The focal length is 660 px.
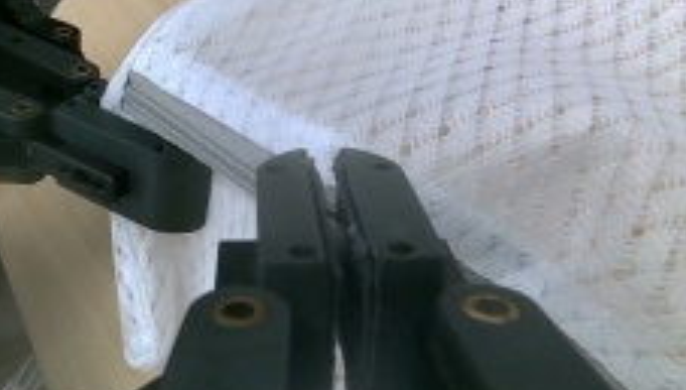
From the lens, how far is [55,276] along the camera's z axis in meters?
0.27

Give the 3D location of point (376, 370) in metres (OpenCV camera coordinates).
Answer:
(0.004, 0.020, 0.078)

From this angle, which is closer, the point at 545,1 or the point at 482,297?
the point at 482,297

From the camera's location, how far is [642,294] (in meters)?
0.12

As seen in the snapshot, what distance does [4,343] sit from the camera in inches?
50.94

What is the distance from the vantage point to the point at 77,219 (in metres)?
0.27

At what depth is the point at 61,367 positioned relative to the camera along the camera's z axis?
0.821ft

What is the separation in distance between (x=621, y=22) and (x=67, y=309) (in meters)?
0.22

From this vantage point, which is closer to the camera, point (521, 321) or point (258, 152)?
point (521, 321)

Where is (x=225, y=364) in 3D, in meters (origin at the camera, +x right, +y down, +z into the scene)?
(-0.011, 0.016, 0.061)

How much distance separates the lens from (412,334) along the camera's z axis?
0.255 ft

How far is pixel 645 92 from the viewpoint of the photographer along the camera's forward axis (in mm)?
144

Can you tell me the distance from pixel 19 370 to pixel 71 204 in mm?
1262

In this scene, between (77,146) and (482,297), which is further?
(77,146)

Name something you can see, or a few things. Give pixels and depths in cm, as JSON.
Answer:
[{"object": "bag", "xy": [605, 77], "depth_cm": 14.8}]

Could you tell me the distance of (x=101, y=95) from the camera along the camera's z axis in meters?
0.14

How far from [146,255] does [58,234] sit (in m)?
0.15
